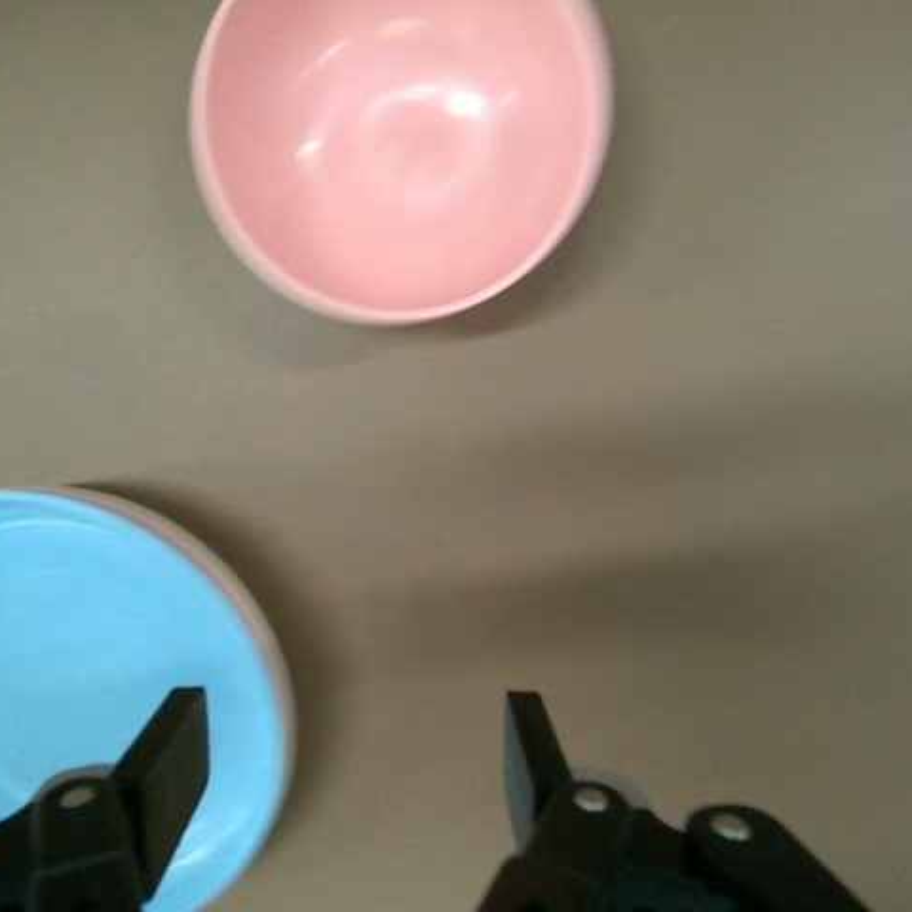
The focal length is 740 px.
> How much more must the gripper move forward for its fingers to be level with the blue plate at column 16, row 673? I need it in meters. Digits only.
0.157
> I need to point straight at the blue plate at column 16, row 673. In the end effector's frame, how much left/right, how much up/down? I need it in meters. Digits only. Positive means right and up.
[-0.163, -0.054]
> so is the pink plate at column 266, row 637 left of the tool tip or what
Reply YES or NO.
YES
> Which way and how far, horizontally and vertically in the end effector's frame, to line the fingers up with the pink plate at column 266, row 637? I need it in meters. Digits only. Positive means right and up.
[-0.045, -0.026]
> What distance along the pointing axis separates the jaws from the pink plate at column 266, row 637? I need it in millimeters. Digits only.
127
